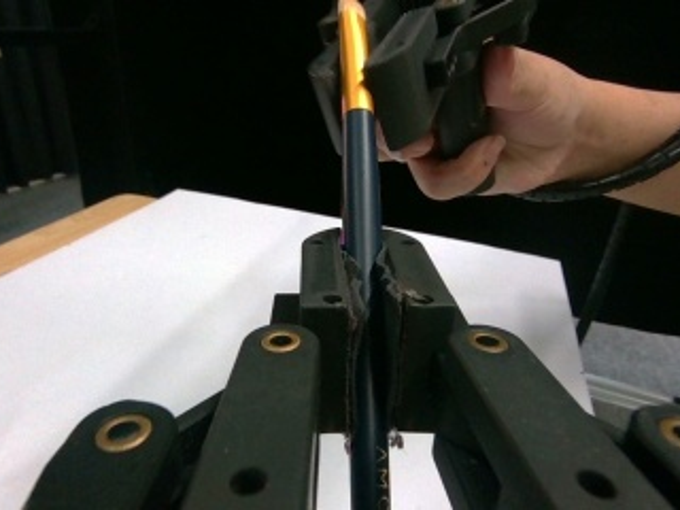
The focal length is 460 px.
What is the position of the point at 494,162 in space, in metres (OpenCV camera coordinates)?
(0.070, -0.042, 0.215)

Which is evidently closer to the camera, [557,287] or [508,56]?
[508,56]

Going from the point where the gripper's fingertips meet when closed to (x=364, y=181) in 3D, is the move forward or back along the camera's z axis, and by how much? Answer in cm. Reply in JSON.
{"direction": "back", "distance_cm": 1.9}

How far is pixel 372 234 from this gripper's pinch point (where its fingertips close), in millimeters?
23

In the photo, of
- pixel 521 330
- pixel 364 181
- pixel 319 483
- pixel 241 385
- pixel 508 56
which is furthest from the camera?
pixel 521 330

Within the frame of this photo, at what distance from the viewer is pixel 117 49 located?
1222 millimetres

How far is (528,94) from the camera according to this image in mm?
189

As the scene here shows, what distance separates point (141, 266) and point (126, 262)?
0.065 ft

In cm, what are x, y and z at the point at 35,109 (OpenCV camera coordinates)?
(-139.9, -66.8, 201.4)

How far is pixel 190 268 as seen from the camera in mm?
449

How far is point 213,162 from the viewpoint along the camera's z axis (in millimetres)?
1331

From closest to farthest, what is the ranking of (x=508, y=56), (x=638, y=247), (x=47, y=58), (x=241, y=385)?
(x=241, y=385), (x=508, y=56), (x=638, y=247), (x=47, y=58)

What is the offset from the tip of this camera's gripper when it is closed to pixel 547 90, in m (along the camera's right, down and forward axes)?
(0.082, -0.075, 0.083)

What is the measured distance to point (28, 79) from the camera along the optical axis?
1957mm

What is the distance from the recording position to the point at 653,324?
109.6 centimetres

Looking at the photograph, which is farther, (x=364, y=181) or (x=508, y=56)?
(x=508, y=56)

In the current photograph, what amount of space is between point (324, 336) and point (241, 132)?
1.269 metres

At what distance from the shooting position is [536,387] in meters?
0.064

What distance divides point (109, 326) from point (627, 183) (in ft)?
1.181

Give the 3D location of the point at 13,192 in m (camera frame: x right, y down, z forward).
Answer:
(-1.560, -0.300, 2.094)

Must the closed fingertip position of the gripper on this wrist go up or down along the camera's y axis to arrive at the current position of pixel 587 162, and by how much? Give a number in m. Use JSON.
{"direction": "up", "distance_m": 0.054}

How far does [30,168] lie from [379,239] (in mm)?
2547

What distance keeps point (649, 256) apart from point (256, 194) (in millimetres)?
965

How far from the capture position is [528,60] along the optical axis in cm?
18.2

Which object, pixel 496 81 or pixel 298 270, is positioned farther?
pixel 298 270

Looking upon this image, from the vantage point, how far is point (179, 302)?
395mm

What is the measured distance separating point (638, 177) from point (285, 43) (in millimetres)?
1077
